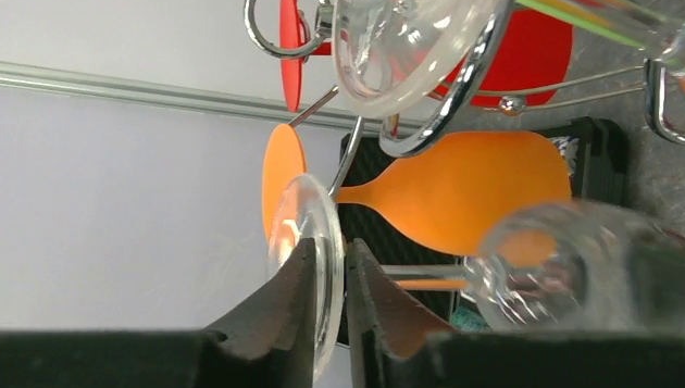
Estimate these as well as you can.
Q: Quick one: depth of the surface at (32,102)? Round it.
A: 30 in
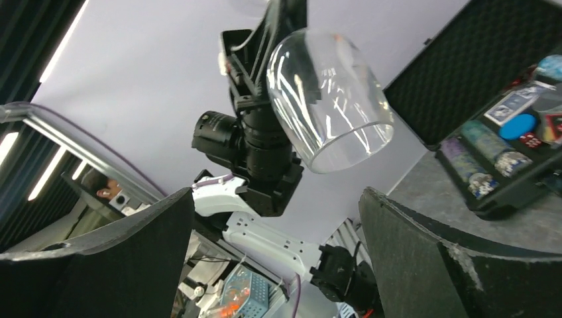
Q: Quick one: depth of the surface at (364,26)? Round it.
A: 29 in
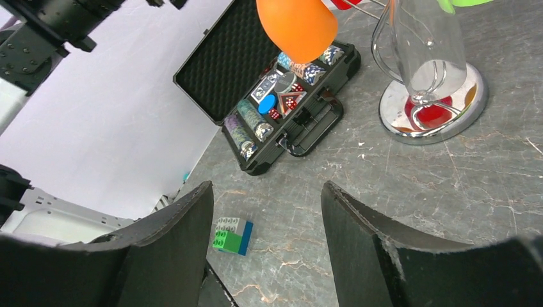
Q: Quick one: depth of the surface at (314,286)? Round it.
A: 16 in
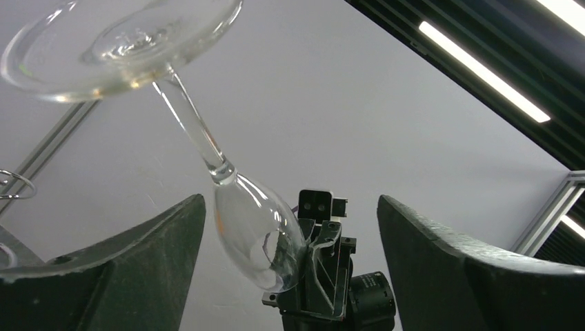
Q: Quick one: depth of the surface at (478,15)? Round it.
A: 81 in
